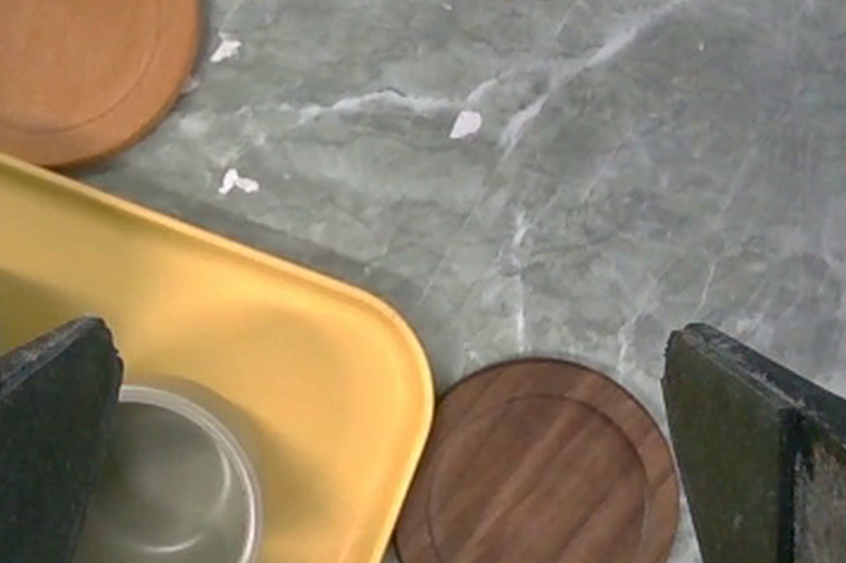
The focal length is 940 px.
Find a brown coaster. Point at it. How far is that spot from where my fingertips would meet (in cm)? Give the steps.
Where the fingertips would meet: pixel (404, 331), depth ~ 14.9 cm
Brown coaster: pixel (535, 530), depth ~ 28.7 cm
Forward = object depth - fingertip depth = 28.7 - 14.9 = 13.8 cm
Right of the fingertips ~ 3.7 cm
Down from the fingertips ~ 7.7 cm
Distance = sqrt(forward**2 + right**2 + down**2) = sqrt(13.8**2 + 3.7**2 + 7.7**2) = 16.2 cm
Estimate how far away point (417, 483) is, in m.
0.283
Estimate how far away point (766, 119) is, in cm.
30.3
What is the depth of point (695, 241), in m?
0.300
